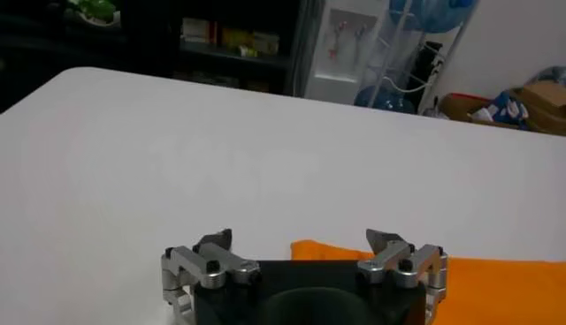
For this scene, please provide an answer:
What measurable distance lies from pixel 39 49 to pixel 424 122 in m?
0.875

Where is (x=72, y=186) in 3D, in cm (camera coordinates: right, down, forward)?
(-17.8, 1.8, 24.0)

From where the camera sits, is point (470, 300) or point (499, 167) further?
point (499, 167)

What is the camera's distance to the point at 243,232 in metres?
0.237

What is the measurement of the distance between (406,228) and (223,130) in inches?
8.95

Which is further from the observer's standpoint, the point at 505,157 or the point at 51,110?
the point at 505,157

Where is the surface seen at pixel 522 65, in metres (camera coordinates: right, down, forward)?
(1.653, -0.695, 2.008)

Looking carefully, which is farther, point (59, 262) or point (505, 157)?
point (505, 157)

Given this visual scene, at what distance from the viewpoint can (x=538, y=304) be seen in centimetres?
23.1

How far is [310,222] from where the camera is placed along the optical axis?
0.260m

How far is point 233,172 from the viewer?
29.1cm

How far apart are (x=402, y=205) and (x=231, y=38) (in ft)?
5.048

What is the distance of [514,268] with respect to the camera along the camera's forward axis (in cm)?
25.6

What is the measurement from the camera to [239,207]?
25.8 centimetres

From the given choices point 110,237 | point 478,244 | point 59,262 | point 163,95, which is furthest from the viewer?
point 163,95

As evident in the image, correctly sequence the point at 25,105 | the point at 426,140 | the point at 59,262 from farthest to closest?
1. the point at 426,140
2. the point at 25,105
3. the point at 59,262

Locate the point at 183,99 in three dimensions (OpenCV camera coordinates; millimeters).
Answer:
(-137, -88, 387)

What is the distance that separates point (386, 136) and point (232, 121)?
21.7cm

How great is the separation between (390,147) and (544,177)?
22.7cm

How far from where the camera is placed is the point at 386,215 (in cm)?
28.5

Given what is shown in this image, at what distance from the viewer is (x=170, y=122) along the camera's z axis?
1.113ft

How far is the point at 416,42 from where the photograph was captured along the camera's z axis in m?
1.803

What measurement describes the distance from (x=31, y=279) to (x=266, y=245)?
0.153 m
